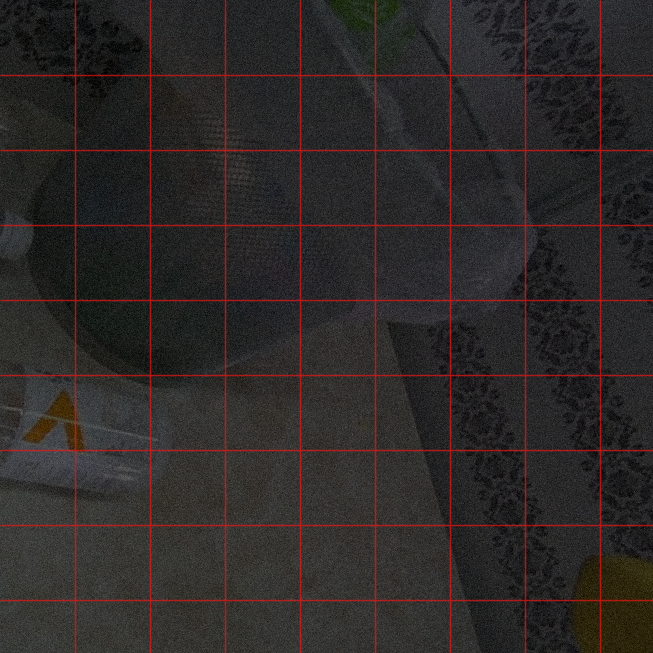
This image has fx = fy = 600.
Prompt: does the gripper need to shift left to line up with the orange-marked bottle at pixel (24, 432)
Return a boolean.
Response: True

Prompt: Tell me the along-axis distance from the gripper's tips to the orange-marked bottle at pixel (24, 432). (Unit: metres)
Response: 0.201

